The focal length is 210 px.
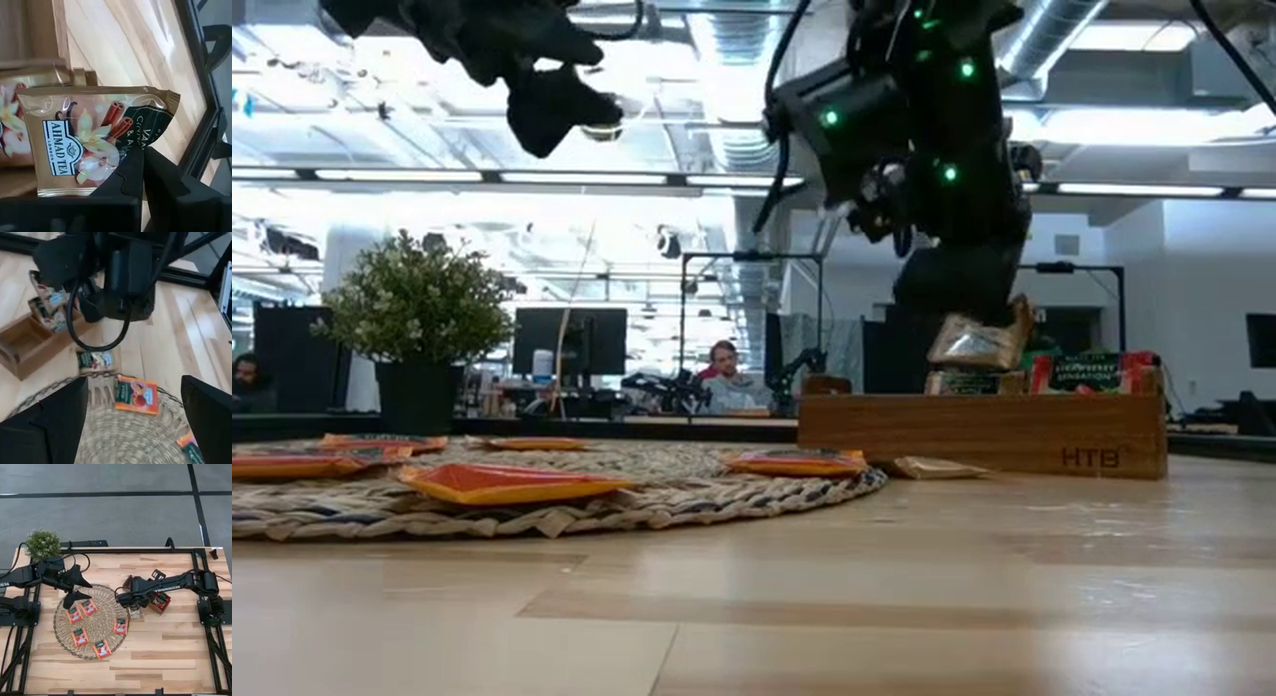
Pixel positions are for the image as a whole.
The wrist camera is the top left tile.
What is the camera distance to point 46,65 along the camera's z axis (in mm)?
126

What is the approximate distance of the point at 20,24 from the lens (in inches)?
6.08

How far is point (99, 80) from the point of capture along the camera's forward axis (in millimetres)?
224

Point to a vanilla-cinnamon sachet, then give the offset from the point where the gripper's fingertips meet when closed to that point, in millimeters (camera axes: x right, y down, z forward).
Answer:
(90, 139), offset (-27, -7, -3)

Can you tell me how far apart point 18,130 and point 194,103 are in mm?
328

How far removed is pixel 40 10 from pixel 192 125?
332mm

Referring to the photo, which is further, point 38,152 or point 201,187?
point 38,152

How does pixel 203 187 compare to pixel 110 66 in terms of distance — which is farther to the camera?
pixel 110 66

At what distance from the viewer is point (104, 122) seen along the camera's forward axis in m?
0.103

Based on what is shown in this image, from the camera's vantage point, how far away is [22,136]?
0.132m

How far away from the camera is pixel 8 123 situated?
13.0cm

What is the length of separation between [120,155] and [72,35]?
0.134 meters

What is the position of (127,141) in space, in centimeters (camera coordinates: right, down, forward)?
(0.6, 1.3, 10.7)

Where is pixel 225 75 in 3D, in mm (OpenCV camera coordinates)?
(1430, -523, 2672)

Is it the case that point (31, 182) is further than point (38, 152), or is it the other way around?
point (31, 182)

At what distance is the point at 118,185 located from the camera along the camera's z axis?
65 millimetres

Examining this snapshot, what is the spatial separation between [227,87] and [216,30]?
2723 millimetres

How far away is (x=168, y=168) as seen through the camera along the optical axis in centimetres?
7.7
